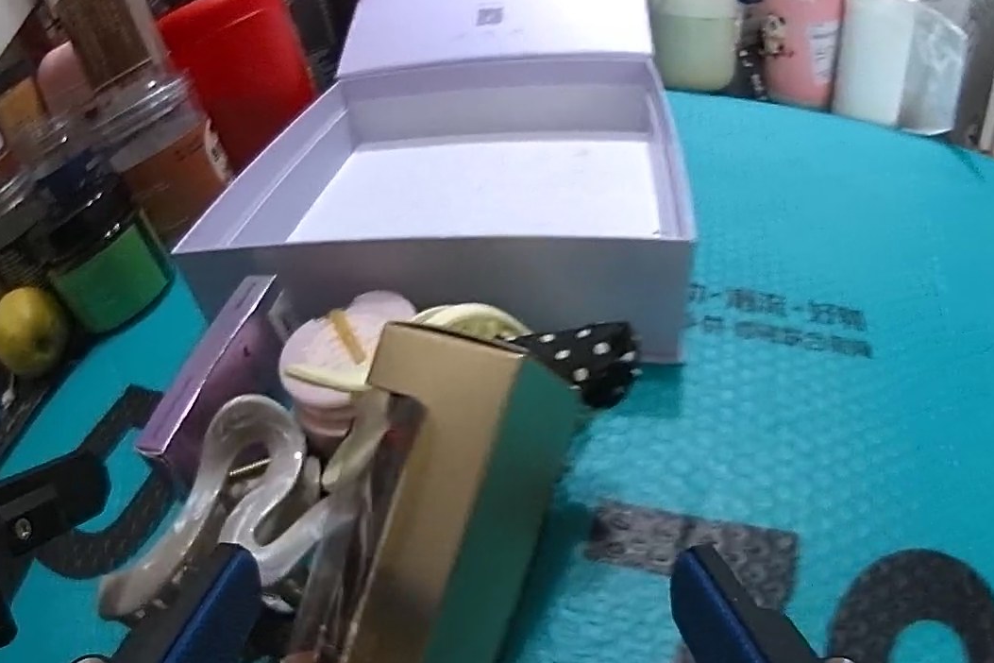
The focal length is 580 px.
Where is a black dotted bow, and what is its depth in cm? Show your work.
Position in the image: (592, 356)
Edge pixels: (571, 329), (583, 401)
Size in the image = √((583 - 571)² + (401 - 329)²) = 73 px
Real size ≈ 2.0 cm
Depth = focal length × real size / size in the image = 580 × 2.0 / 73 = 15.9 cm
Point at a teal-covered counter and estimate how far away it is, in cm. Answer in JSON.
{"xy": [901, 450], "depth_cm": 17.6}
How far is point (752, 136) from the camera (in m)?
0.34
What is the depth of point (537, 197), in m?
0.32
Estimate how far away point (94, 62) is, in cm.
26.8
